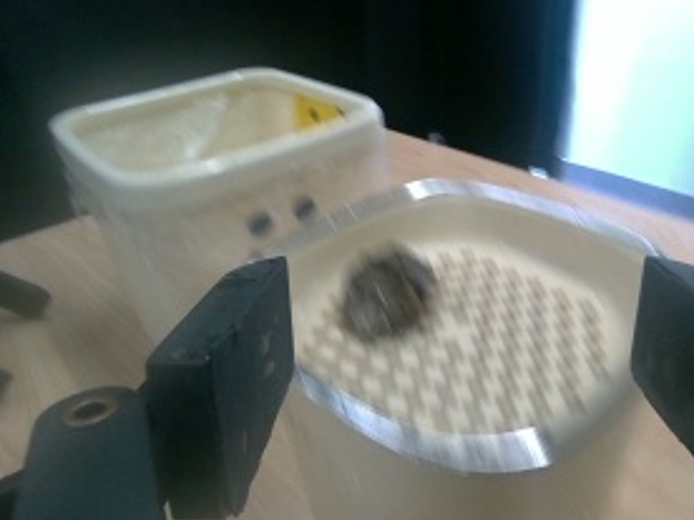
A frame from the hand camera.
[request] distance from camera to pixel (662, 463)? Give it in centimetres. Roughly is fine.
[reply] 26 cm
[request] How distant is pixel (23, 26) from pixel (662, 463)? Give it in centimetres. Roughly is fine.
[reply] 123 cm
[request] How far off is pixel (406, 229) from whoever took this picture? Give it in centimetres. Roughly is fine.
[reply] 27 cm
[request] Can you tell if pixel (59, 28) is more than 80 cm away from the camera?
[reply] yes
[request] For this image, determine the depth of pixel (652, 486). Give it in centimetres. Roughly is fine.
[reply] 25 cm
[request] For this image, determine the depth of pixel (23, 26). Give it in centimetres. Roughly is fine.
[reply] 108 cm
